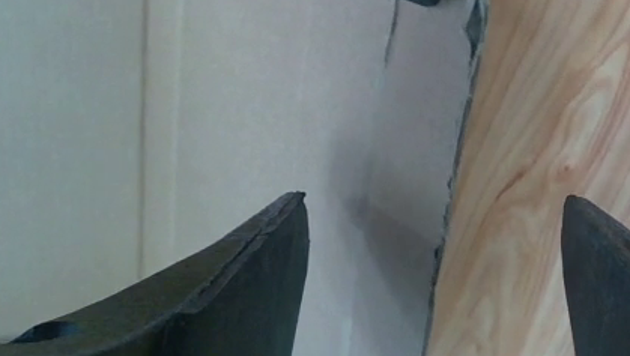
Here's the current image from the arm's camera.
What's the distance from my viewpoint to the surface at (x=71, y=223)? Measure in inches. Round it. 12 inches.
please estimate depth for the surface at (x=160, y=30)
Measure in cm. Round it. 27 centimeters.
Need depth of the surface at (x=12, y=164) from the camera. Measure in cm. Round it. 28 centimeters.
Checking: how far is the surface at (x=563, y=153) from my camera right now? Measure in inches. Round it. 7 inches.
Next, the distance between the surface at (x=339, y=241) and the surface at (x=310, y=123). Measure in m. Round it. 0.04 meters.
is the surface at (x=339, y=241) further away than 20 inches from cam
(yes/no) No.
